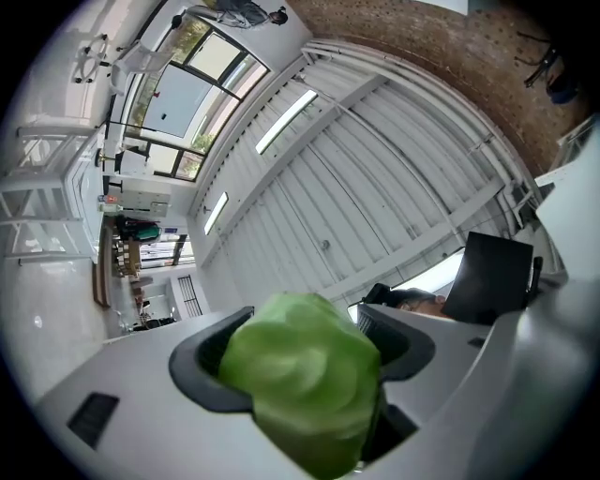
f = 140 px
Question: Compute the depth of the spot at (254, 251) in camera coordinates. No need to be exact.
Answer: Approx. 99 inches.

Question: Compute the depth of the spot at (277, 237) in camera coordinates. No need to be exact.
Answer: Approx. 87 inches.

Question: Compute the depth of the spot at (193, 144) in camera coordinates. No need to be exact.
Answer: Approx. 103 inches.

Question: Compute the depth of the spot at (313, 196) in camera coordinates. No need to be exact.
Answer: Approx. 73 inches.

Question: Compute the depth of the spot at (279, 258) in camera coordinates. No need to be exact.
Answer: Approx. 87 inches.

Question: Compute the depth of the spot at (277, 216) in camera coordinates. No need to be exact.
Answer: Approx. 87 inches.

